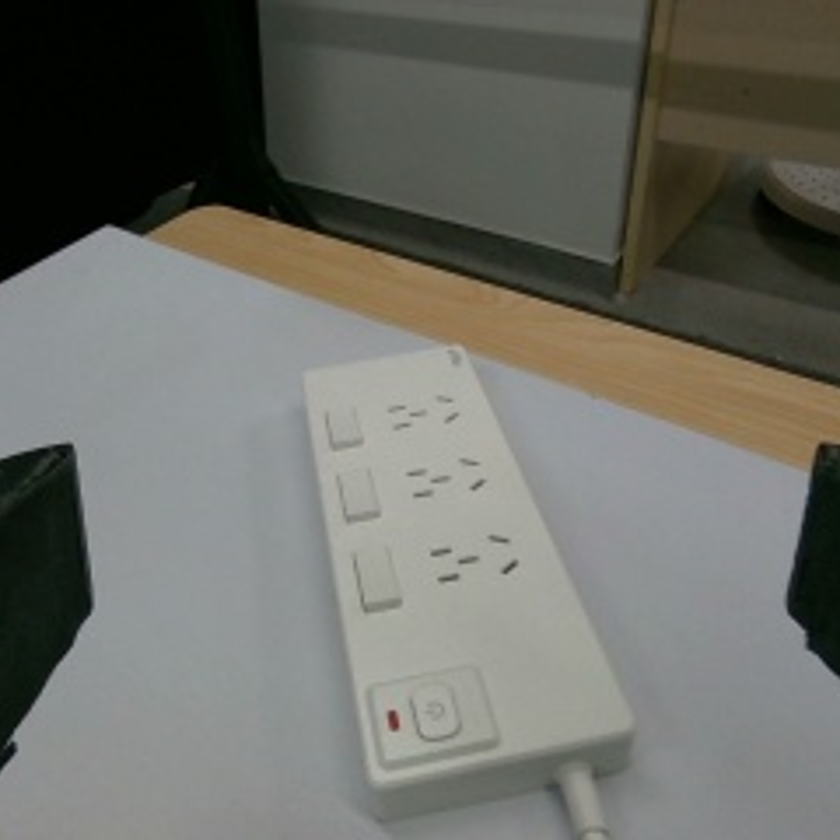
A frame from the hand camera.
Does the power strip measure less than 40 millimeters from side to side?
No

Camera-to-power strip range (millimetres)?
Roughly 242 millimeters.

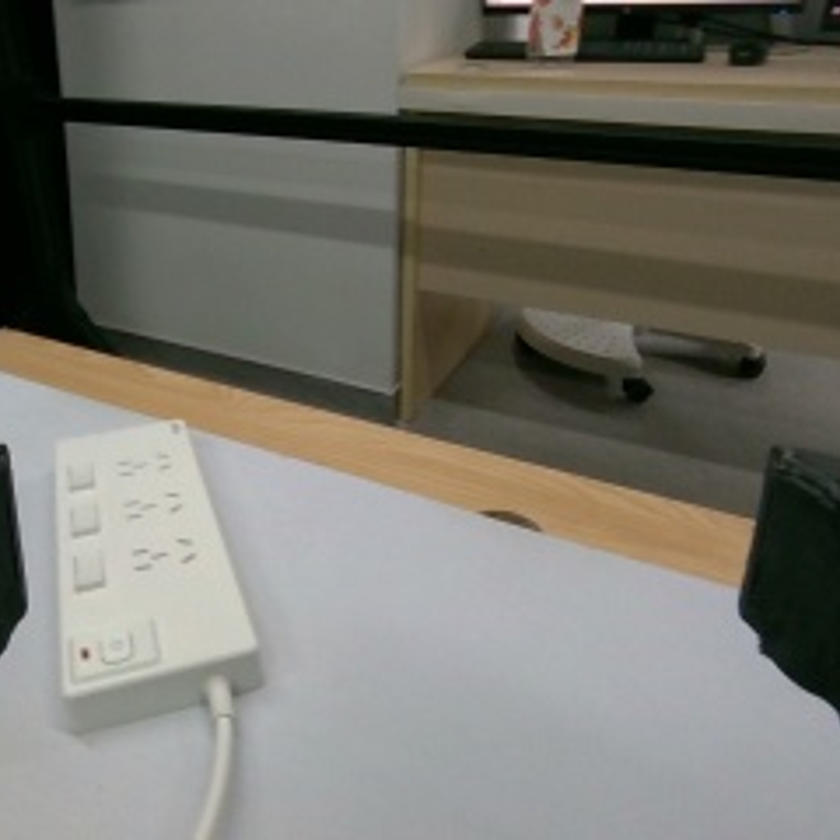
Camera-to-power strip range (millimetres)?
Roughly 353 millimeters.

